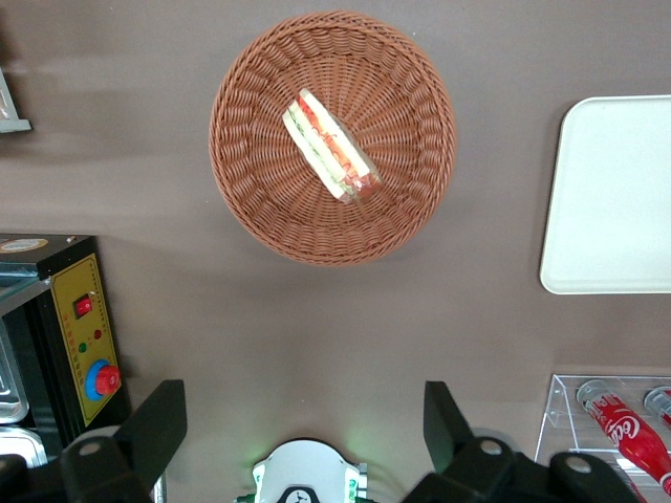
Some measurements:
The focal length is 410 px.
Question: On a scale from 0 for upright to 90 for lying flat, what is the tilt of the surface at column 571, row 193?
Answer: 90 degrees

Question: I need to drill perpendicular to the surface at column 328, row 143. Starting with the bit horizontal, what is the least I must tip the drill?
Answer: 48 degrees

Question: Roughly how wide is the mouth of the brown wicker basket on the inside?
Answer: 0.274 m

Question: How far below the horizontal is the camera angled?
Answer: 71 degrees

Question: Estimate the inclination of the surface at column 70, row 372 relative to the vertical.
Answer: 1 degree

